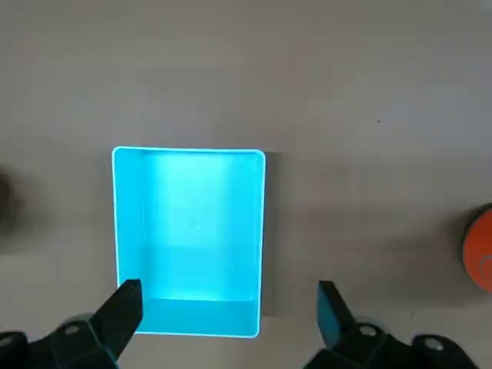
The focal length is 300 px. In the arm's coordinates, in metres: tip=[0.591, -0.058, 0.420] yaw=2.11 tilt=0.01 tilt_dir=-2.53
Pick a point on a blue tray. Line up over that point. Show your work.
Blue tray: at (188, 204)
Spot straight below the gripper: (246, 189)
Error right in the picture ≈ -0.113 m
Error up in the picture ≈ -0.030 m
Picture right, in the arm's axes = (cos(yaw), sin(yaw)) = (cos(2.11), sin(2.11)) = (-0.513, 0.858)
Picture up, in the arm's axes = (-sin(yaw), cos(yaw)) = (-0.858, -0.513)
Move = error right * picture right + error up * picture up = -0.113 * (-0.513, 0.858) + (-0.030) * (-0.858, -0.513) = (0.084, -0.082) m
New position = tip + move = (0.591, -0.058) + (0.084, -0.082) = (0.675, -0.140) m
Length of the move = sqrt(0.084^2 + (-0.082)^2) = 0.117 m
Lined up to begin with (within 0.02 m)? 0.117 >= 0.02, so no
